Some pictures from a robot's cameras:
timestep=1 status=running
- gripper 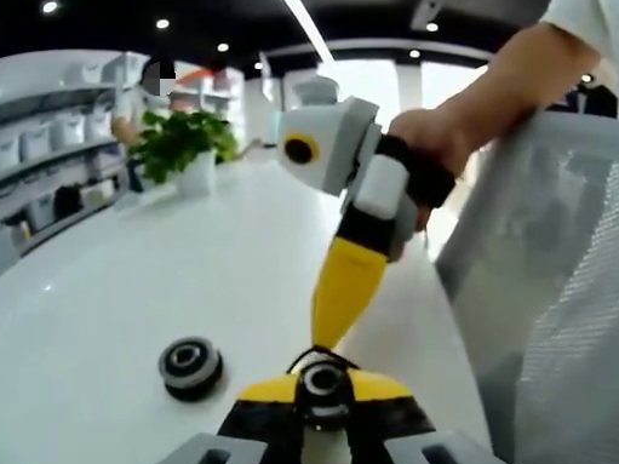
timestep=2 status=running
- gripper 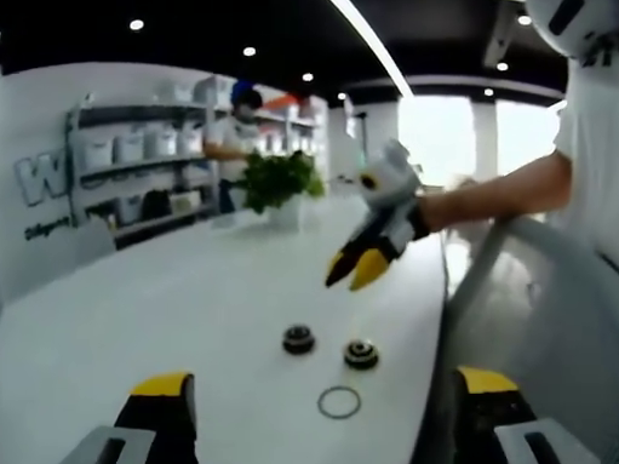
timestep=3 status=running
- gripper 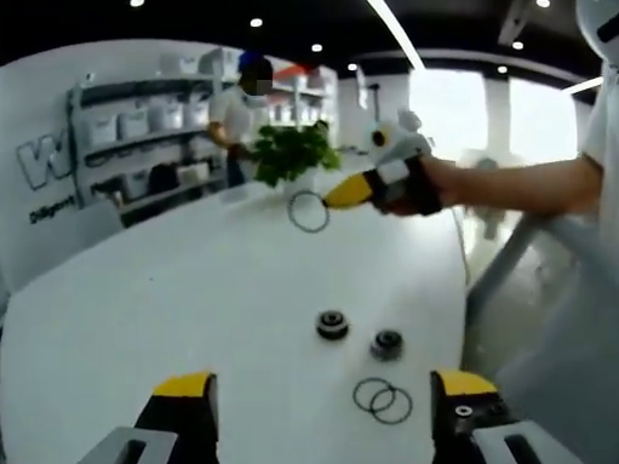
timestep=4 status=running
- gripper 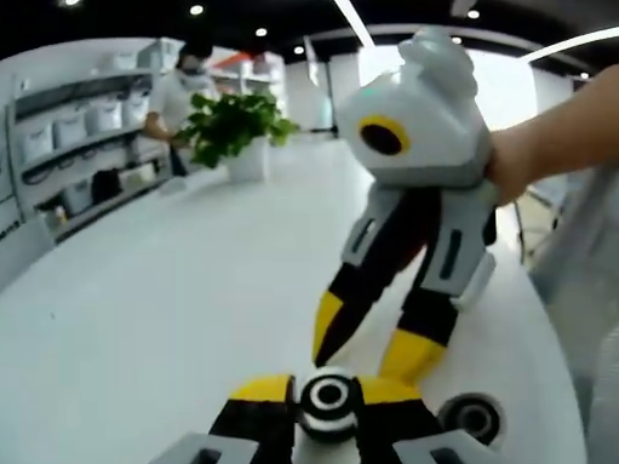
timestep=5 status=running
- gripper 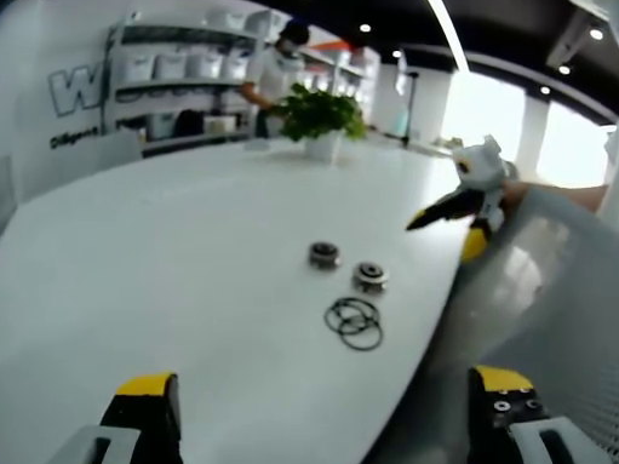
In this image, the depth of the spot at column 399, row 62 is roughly 179 centimetres.
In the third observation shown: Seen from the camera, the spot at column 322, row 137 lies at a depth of 92 centimetres.
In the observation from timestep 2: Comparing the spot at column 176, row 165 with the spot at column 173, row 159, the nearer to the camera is the spot at column 173, row 159.
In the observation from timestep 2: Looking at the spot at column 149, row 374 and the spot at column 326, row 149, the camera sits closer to the spot at column 149, row 374.
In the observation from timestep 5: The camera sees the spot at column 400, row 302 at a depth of 28 centimetres.
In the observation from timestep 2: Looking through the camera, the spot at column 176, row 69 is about 238 centimetres away.
